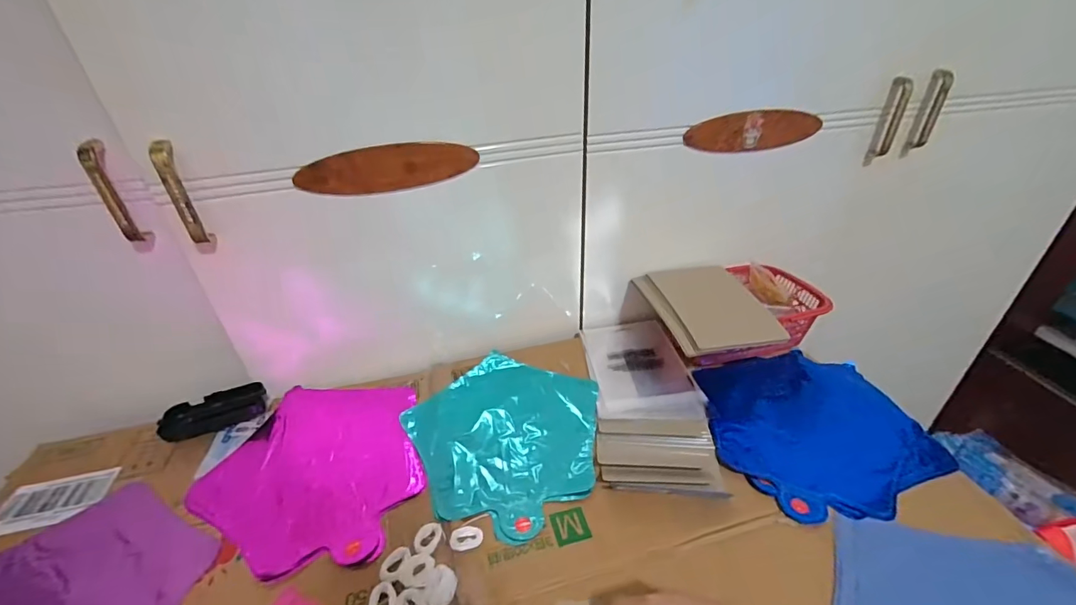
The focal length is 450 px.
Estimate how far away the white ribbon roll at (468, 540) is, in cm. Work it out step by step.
Endpoints: (449, 538), (483, 538)
True size ~ 3.1 cm
Size in the image = 483 - 449 = 34 px
Depth = focal length * true size / size in the image = 450 * 3.1 / 34 = 41.0 cm
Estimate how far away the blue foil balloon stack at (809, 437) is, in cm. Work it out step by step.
Endpoints: (718, 366), (894, 519)
True size ~ 27.4 cm
Size in the image = sqrt((894 - 718)**2 + (519 - 366)**2) = 233 px
Depth = focal length * true size / size in the image = 450 * 27.4 / 233 = 52.9 cm
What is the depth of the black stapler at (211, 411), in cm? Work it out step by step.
Endpoints: (156, 431), (267, 397)
True size ~ 14.3 cm
Size in the image = sqrt((267 - 156)**2 + (431 - 397)**2) = 116 px
Depth = focal length * true size / size in the image = 450 * 14.3 / 116 = 55.5 cm
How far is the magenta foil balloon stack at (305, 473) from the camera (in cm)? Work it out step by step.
Endpoints: (189, 488), (426, 486)
True size ~ 26.5 cm
Size in the image = sqrt((426 - 189)**2 + (488 - 486)**2) = 237 px
Depth = focal length * true size / size in the image = 450 * 26.5 / 237 = 50.3 cm
